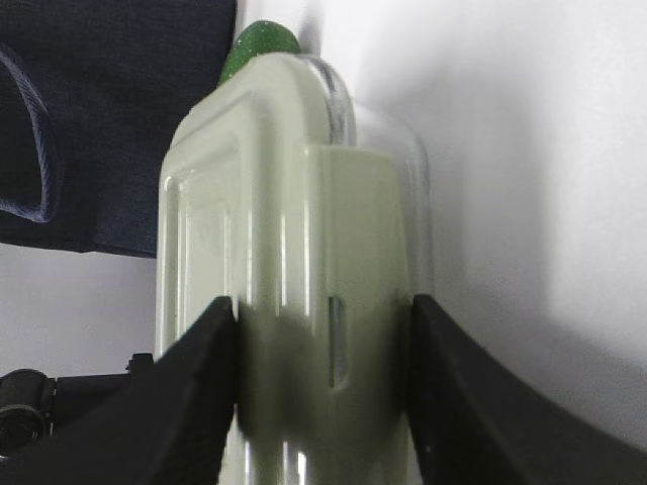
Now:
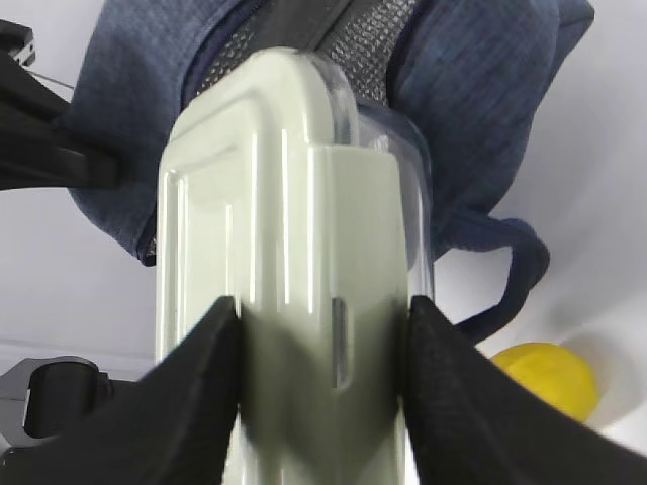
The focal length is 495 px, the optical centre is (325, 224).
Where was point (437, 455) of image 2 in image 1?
on the gripper
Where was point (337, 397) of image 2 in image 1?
moved
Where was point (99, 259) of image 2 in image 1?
[57, 313]
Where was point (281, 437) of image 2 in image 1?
moved
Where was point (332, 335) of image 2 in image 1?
moved
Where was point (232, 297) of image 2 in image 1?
moved
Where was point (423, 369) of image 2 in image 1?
on the gripper
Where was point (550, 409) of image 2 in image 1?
on the gripper
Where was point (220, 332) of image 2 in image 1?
on the gripper
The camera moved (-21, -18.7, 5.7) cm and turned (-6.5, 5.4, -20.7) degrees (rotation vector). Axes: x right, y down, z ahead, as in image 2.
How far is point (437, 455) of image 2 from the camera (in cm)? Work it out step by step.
Same point in image 1: it moves with the camera, so can't triangulate
Estimated depth ≈ 8.5 cm
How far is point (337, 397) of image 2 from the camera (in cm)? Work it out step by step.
Same point in image 1: it moved, so can't triangulate
Estimated depth ≈ 8.7 cm
